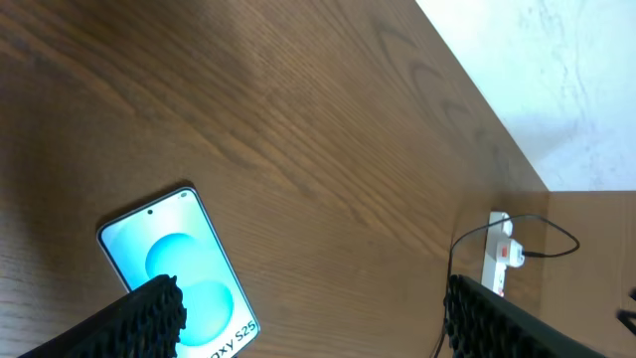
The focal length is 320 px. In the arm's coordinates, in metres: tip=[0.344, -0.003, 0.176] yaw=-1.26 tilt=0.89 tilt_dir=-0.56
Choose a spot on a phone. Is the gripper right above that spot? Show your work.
Phone: pixel (163, 260)
Going straight down, the gripper lands at: (143, 239)
Offset right in the image: about 0.014 m
Offset up in the image: about -0.015 m
Image right, in the arm's axes = (cos(yaw), sin(yaw)) = (cos(-1.26), sin(-1.26)) = (0.306, -0.952)
Image up, in the arm's axes = (-sin(yaw), cos(yaw)) = (0.952, 0.306)
Move = offset right * image right + offset up * image up = 0.014 * (0.306, -0.952) + (-0.015) * (0.952, 0.306) = (-0.010, -0.018) m
Goal = tip + move = (0.344, -0.003) + (-0.010, -0.018) = (0.334, -0.021) m
Distance to move = sqrt((-0.010)^2 + (-0.018)^2) = 0.021 m
Lined up (within 0.02 m)? 0.021 >= 0.02, so no
